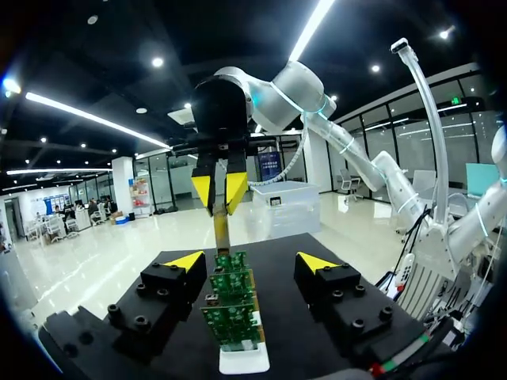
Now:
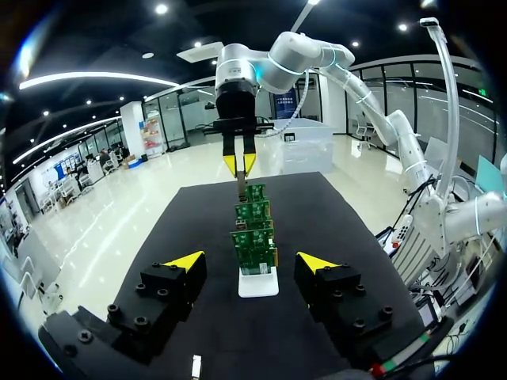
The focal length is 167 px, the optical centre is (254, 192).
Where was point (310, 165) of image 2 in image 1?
[298, 228]
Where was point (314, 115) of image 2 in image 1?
[298, 177]
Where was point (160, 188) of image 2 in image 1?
[145, 250]
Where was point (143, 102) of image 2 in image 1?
[134, 159]
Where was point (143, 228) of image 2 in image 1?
[126, 287]
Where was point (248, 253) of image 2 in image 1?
[226, 330]
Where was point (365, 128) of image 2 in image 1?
[350, 182]
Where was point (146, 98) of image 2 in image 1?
[137, 155]
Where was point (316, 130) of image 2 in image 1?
[302, 191]
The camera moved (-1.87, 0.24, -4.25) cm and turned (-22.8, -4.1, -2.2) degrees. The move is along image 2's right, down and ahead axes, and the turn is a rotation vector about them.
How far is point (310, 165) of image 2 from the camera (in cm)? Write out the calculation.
Same point in image 1: (298, 228)
Lens distortion: small
Corrected for the turn = (298, 228) rotated by (22.8, 4.1, 2.2) degrees = (311, 163)
Parallax in y = 163 - 165 = -2 px, too small to triangulate
Depth ≈ 245.4 cm
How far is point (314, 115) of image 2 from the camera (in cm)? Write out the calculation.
Same point in image 1: (298, 177)
Lens distortion: too large to triangulate
Depth ≈ 490.2 cm
